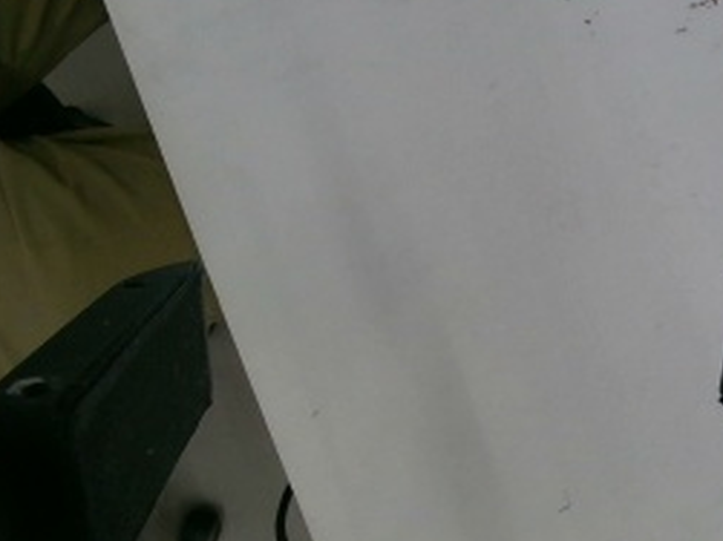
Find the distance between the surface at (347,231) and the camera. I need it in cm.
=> Around 25.7 centimetres.
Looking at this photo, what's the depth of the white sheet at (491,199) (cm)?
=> Around 25.6 centimetres.
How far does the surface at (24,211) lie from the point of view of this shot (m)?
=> Around 0.369 metres.
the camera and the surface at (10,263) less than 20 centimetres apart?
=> Nope.
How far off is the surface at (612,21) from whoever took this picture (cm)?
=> Around 25.7 centimetres.
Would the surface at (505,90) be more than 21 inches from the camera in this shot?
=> Nope.
